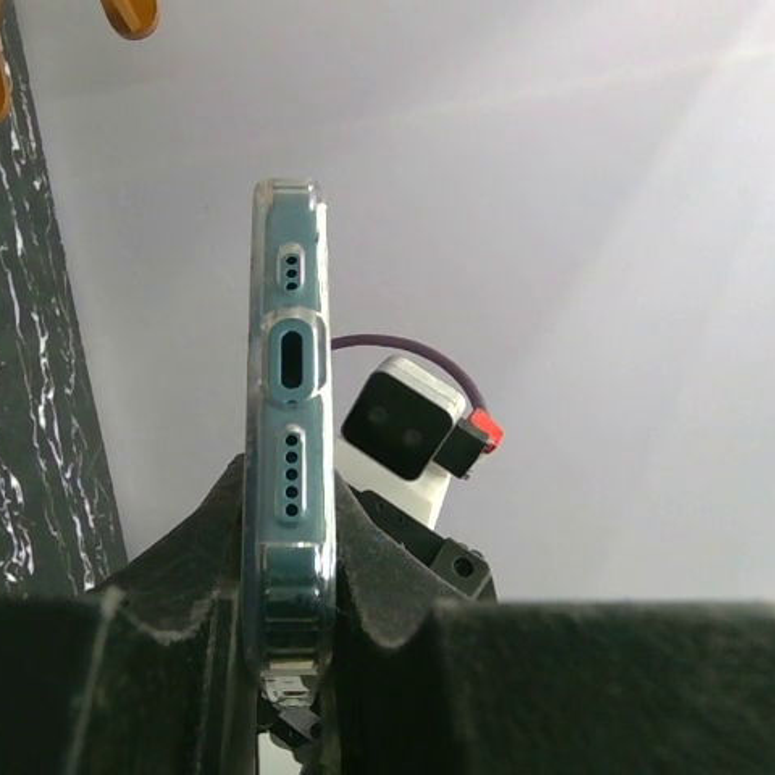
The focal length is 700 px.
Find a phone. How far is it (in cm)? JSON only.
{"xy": [289, 420], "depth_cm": 9.6}
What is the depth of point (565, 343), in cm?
75.9
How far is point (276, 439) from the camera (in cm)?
9.5
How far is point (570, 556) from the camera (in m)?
0.780
